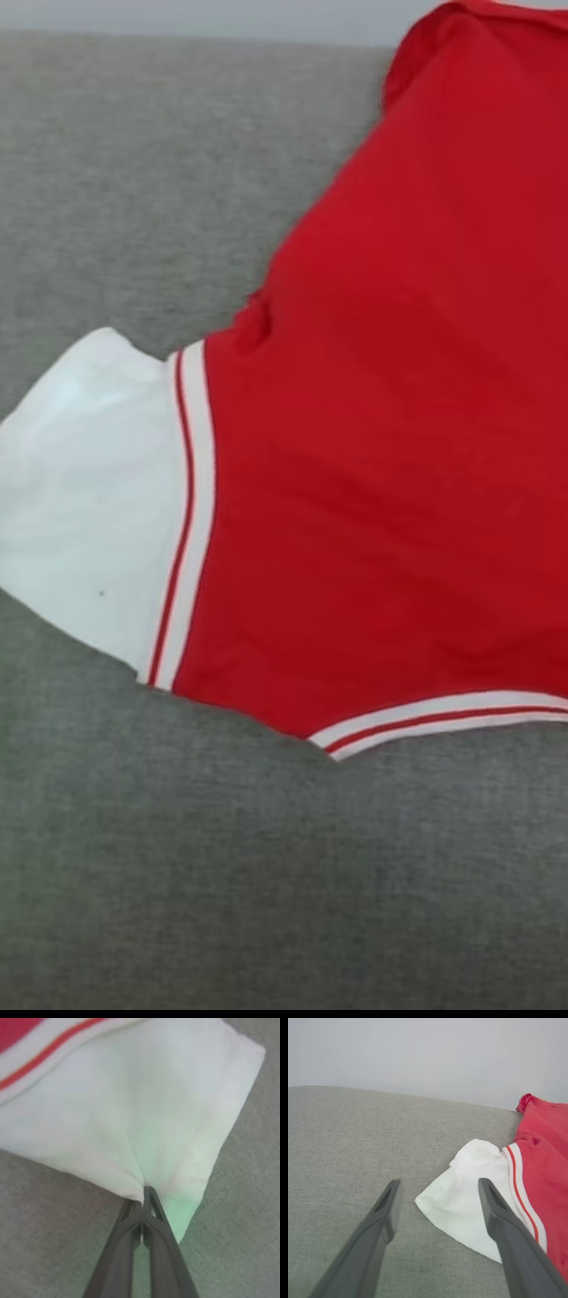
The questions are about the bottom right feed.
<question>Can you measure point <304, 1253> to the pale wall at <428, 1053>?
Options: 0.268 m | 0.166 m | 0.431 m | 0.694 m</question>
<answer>0.431 m</answer>
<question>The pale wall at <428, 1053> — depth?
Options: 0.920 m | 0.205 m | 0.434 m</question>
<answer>0.434 m</answer>
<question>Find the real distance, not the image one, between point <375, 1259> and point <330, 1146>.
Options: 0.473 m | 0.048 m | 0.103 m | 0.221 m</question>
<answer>0.221 m</answer>
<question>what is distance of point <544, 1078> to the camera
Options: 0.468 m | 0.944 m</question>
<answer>0.468 m</answer>
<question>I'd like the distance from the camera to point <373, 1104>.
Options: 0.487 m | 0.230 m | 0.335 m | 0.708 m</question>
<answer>0.335 m</answer>
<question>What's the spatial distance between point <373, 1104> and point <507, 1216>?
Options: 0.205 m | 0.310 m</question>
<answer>0.310 m</answer>
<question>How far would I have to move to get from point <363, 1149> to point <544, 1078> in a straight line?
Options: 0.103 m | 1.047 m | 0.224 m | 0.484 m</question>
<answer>0.484 m</answer>
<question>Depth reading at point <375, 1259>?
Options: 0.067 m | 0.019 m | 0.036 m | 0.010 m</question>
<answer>0.067 m</answer>
